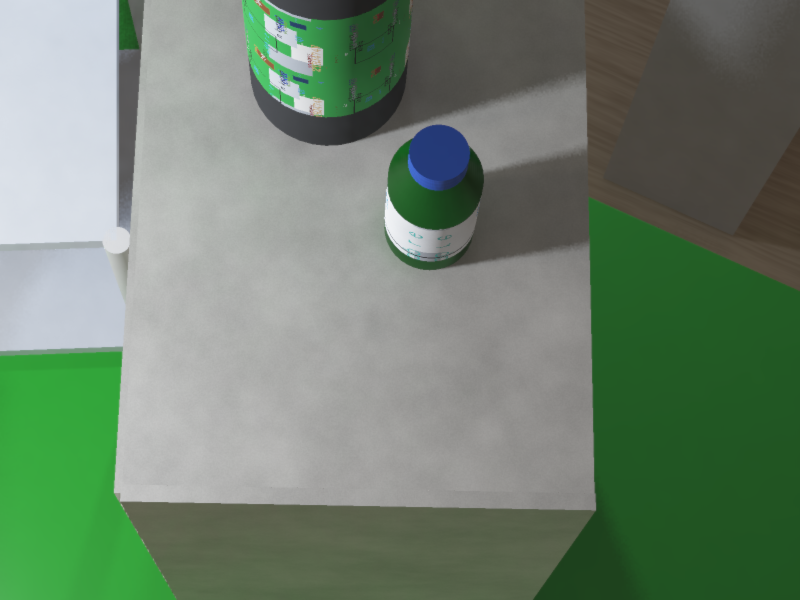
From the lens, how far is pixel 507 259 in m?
0.989

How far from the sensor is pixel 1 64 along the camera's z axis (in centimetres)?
133.3

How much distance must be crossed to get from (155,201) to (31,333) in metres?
0.594

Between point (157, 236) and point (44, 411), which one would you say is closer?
point (157, 236)

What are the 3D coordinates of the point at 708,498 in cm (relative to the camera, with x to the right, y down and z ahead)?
(26.3, 16.9, 154.2)

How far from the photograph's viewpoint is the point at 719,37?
6.887ft

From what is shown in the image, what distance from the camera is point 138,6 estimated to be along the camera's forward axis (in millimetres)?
1534

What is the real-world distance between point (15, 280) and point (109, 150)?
29.2 cm

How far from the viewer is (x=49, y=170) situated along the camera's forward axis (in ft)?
4.295

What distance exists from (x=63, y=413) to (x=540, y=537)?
639 mm

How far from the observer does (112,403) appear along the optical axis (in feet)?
5.085

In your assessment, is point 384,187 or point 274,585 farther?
point 274,585

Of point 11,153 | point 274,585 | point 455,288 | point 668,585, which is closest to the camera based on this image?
point 455,288

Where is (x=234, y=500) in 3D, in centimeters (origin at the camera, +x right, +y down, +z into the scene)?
(-8.6, 10.5, 94.3)

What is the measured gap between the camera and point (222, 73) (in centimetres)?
101.7

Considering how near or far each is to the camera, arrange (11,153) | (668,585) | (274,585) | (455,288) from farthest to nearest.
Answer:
(668,585) → (11,153) → (274,585) → (455,288)

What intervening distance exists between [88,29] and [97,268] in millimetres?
287

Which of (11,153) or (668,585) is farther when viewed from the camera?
(668,585)

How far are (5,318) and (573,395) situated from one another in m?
0.731

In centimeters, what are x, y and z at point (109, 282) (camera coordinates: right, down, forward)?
(-25.2, -1.5, 156.7)

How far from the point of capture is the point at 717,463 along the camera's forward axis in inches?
61.07

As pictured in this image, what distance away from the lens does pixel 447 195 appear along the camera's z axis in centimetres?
90.2

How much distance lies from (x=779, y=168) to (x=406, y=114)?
1.698 meters
